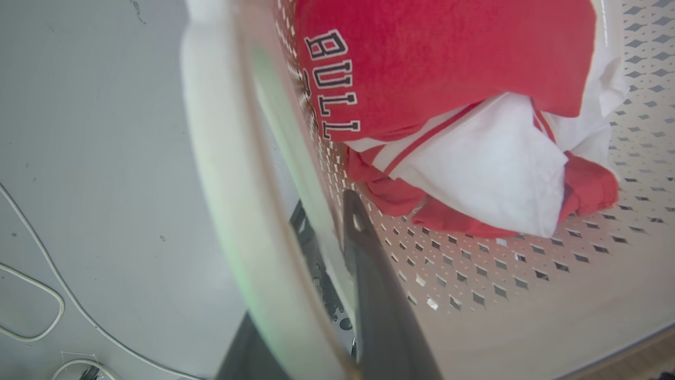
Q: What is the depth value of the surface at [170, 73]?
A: The surface at [170, 73] sits about 15.4 in away.
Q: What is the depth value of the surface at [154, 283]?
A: The surface at [154, 283] sits about 19.1 in away.
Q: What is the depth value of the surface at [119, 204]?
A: The surface at [119, 204] sits about 17.7 in away.
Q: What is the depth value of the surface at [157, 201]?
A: The surface at [157, 201] sits about 17.6 in away.
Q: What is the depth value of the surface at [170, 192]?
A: The surface at [170, 192] sits about 17.4 in away.
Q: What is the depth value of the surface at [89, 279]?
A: The surface at [89, 279] sits about 18.8 in away.
